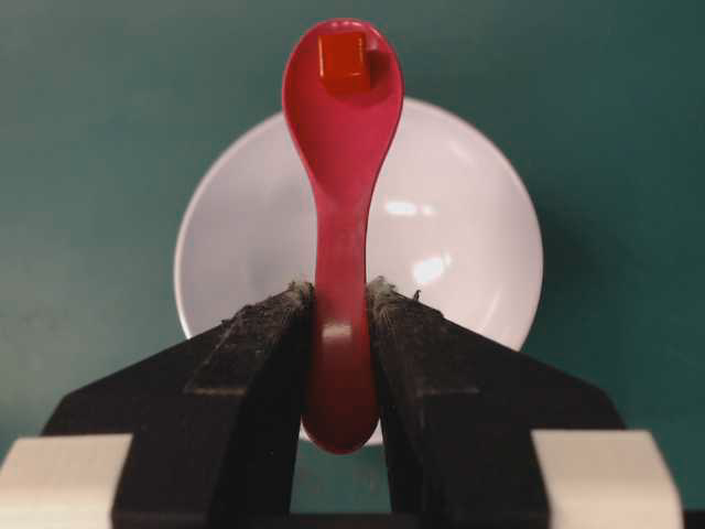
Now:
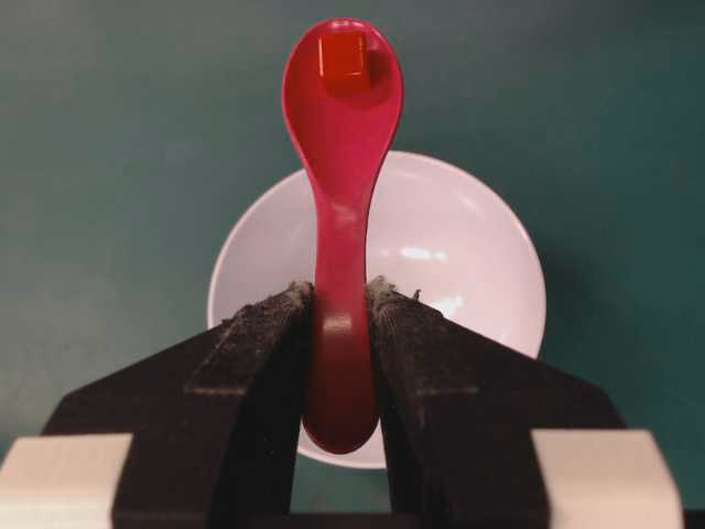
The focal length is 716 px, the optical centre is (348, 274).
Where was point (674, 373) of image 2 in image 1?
[680, 340]
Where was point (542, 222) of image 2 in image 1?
[541, 176]
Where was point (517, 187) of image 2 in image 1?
[514, 138]
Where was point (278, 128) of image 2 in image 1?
[255, 71]
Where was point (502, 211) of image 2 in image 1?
[498, 164]
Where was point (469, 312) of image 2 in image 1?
[459, 274]
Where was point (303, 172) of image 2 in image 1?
[278, 120]
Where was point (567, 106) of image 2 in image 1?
[571, 48]
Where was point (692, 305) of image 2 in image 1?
[701, 268]
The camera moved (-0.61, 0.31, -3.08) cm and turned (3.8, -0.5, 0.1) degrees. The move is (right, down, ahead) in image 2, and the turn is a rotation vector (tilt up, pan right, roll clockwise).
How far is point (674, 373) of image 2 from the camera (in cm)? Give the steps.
Match in image 1: (680, 340)
Lens distortion: small
Corrected for the turn = (680, 340) rotated by (-3.8, 0.5, -0.1) degrees = (691, 388)
Disparity in x = 691 − 674 = 17 px
Pixels from centre = 691 − 348 = 343 px
Depth = (focal length × move right − pixels from centre × move ahead) / disparity = (716 × (-0.61) − 343 × (-3.08)) / 17 = (-436.76 − (-1056.44)) / 17 = 619.68 / 17 = 36.5 cm
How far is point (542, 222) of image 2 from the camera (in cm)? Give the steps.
Match in image 1: (541, 176)
Lens distortion: small
Corrected for the turn = (541, 176) rotated by (-3.8, 0.5, -0.1) degrees = (546, 223)
Disparity in x = 546 − 542 = 4 px, too small to triangulate
Depth ≈ 40.9 cm
